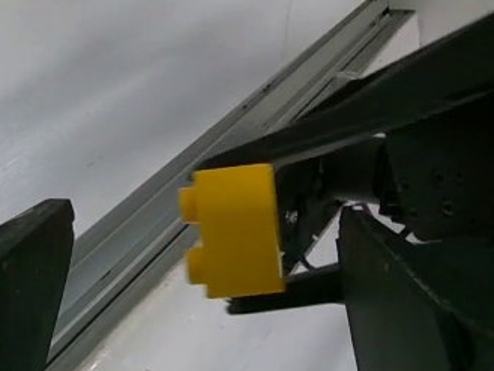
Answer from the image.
1. From this vantage point, how far off is the yellow lego near (230,202)?
A) 14.6 cm
B) 30.3 cm
A)
2. What's the real length of the yellow lego near (230,202), longest dimension in cm?
3.2 cm
3. How wide is the yellow lego near (230,202), so I know how far to open the claw in cm?
1.9 cm
